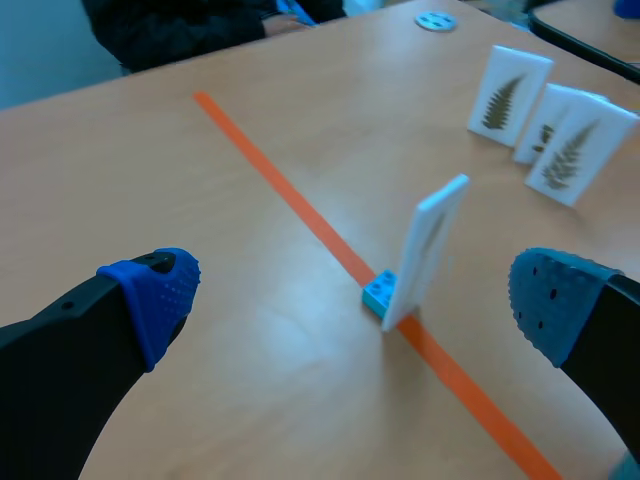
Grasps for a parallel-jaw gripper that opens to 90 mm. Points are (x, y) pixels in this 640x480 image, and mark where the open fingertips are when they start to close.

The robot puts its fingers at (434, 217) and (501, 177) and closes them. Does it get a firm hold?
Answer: No

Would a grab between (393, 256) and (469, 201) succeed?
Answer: Yes

